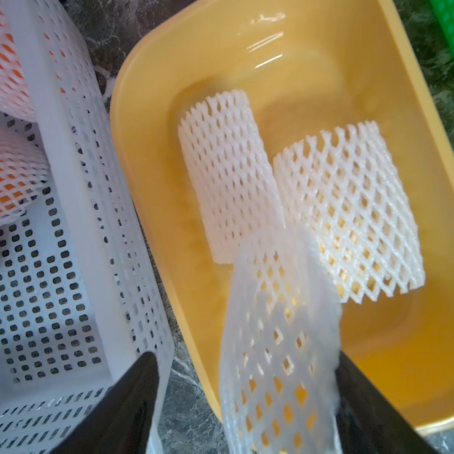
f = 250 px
If I wanted my jaws lined up with the yellow tub located at (321, 62), how far would I slide sideways in meters? Tell me briefly.
Should be 0.059 metres right.
Tell me how to nudge the arm so it's aiming right at the white basket located at (0, 366). [meters] Answer in a sentence.
The offset is 0.239 metres left and 0.149 metres down.
how much further forward from the jaw tips to the white basket located at (0, 366)
[meters] Tell me briefly.
0.103 metres from the fingertips.
I want to know how far the yellow tub located at (321, 62) is from the camera. [meters] Answer in a sentence.
The yellow tub located at (321, 62) sits about 0.184 metres away.
